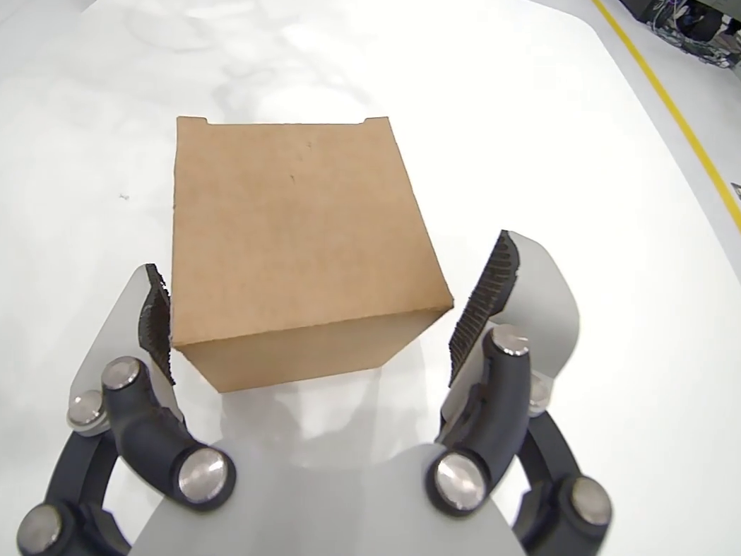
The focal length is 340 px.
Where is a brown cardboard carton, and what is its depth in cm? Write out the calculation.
Pixel: (306, 268)
Edge pixels: (173, 254), (435, 256)
Size in pixels = √((435 - 173)² + (256 - 254)²) = 262 px
True size ≈ 8.0 cm
Depth = focal length · true size / size in pixels = 340 · 8.0 / 262 = 10.4 cm
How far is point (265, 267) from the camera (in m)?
0.10
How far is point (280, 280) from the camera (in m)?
0.10
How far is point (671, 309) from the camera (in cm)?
22.2
